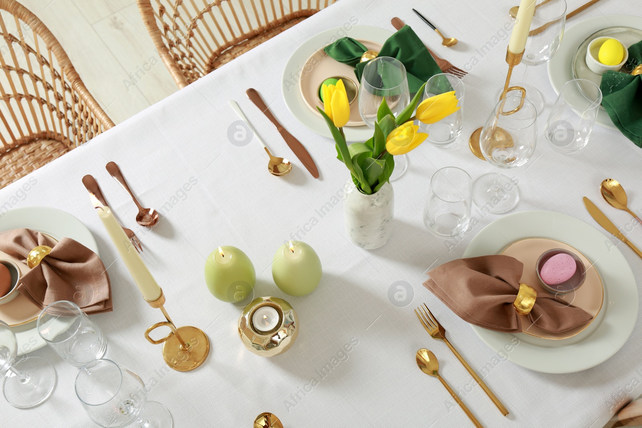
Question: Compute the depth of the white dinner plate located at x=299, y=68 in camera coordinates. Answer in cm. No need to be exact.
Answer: 128 centimetres.

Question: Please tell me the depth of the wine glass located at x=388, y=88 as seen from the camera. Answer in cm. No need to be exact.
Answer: 105 centimetres.

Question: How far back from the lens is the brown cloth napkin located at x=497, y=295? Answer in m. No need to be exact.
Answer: 1.00 metres.

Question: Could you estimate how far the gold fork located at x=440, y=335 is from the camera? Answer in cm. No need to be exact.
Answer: 103 centimetres.

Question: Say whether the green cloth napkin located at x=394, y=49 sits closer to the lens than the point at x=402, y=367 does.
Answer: No.

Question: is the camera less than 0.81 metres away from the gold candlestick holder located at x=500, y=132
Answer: No.

